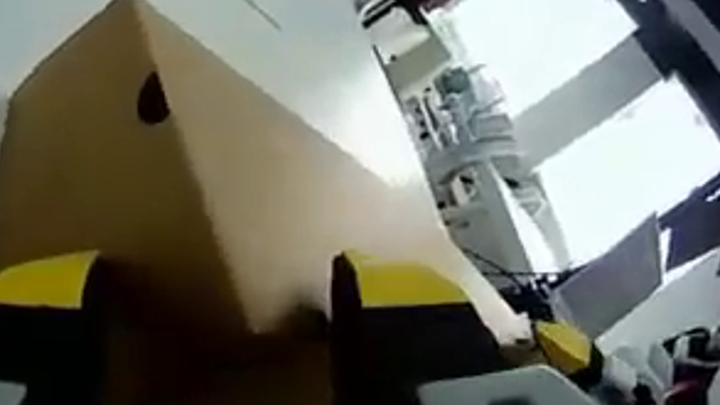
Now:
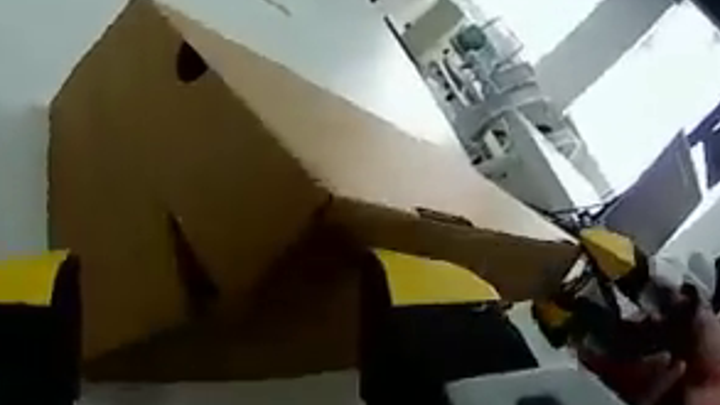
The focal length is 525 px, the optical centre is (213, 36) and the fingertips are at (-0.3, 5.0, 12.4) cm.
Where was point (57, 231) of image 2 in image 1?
out of view
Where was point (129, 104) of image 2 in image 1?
[96, 116]
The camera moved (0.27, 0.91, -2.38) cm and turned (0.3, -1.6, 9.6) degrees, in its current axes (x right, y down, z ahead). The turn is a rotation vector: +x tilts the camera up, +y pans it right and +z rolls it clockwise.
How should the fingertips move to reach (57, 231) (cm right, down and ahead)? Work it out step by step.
In image 1: out of view, so can't triangulate
Depth by eye ≈ 21.6 cm
Right of the camera ≈ -7.0 cm
Down from the camera ≈ 8.8 cm
From the fingertips = (right, down, depth) - fingertips = (-7.0, 8.8, 21.6) - (-0.3, 5.0, 12.4) = (-6.7, 3.8, 9.2) cm
Would closing now pinch that exact spot? no
